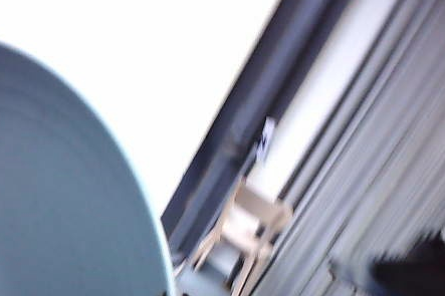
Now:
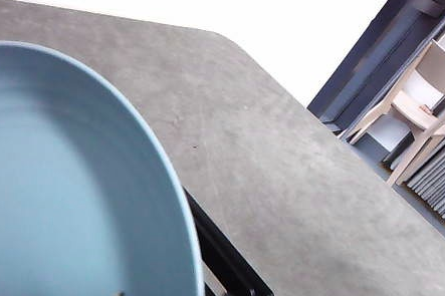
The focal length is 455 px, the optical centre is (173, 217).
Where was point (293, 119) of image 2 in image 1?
hidden
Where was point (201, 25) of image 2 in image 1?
hidden
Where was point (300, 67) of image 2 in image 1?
hidden
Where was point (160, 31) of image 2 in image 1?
out of view
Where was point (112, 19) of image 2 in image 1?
out of view
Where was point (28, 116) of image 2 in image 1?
out of view
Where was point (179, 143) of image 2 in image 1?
out of view
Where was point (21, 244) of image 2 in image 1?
out of view
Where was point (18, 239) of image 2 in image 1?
out of view
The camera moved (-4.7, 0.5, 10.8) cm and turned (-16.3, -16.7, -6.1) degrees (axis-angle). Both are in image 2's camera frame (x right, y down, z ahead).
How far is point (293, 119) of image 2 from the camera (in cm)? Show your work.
Match in image 1: hidden, so can't triangulate
Depth by eye: about 75.5 cm
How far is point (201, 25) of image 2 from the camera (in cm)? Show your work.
Match in image 1: hidden, so can't triangulate
Depth by eye: about 84.5 cm
